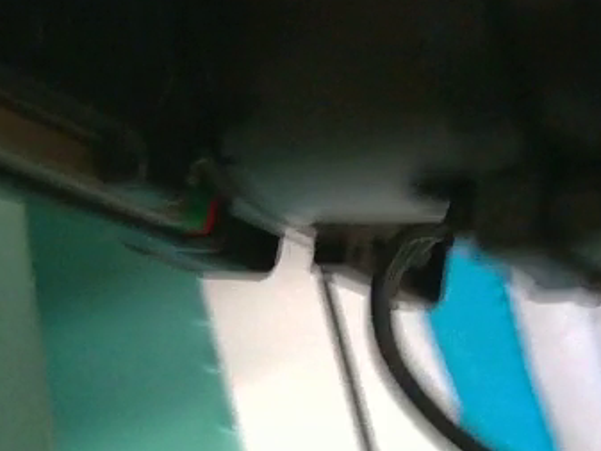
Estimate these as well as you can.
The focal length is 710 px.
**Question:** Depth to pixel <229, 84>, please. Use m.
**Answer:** 0.081 m

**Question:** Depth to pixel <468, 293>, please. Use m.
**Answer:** 0.247 m

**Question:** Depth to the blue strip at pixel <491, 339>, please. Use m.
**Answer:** 0.245 m

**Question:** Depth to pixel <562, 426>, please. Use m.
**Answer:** 0.241 m

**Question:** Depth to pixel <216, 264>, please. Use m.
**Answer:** 0.115 m

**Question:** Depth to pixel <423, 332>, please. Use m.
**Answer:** 0.243 m

